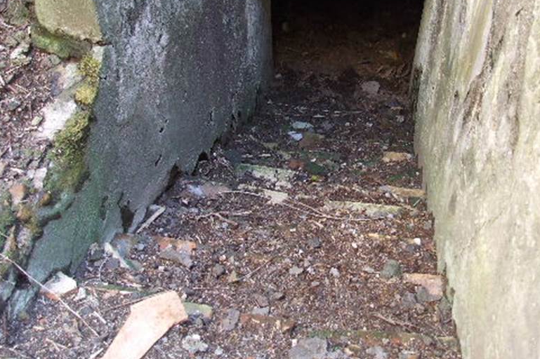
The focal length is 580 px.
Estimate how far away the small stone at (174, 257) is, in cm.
228.1
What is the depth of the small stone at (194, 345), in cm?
174.9
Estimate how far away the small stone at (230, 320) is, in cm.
189.0
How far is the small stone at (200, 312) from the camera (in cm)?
189.8
